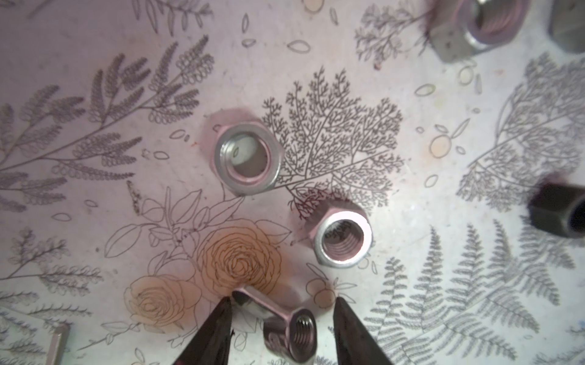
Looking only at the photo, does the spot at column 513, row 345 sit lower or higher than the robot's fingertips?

Lower.

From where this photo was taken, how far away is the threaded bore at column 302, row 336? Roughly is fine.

~3 in.

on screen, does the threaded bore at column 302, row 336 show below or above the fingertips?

Below.

